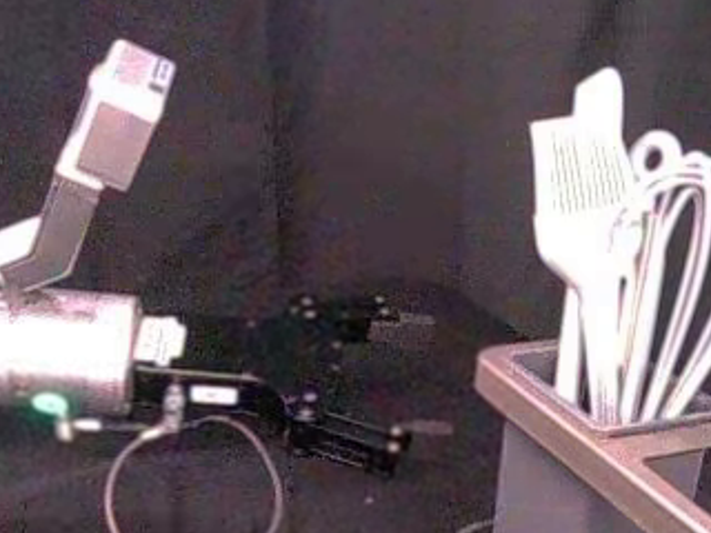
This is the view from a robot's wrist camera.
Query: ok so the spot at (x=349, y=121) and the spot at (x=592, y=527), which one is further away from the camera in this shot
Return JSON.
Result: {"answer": "spot at (x=349, y=121)"}
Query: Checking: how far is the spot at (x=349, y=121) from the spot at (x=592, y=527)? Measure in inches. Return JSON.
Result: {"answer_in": 24.8}
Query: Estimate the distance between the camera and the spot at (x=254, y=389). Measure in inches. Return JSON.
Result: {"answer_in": 15.7}
